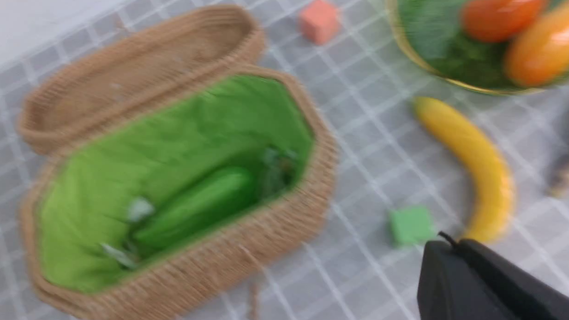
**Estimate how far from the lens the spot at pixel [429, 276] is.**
Roughly 107 mm.

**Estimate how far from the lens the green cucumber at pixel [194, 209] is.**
Roughly 421 mm.

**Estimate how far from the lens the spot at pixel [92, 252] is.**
Roughly 374 mm.

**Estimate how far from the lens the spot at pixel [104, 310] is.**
Roughly 309 mm.

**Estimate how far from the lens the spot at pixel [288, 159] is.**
Roughly 412 mm.

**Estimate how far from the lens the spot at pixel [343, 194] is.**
Roughly 467 mm.

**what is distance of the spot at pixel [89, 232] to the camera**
Roughly 378 mm.

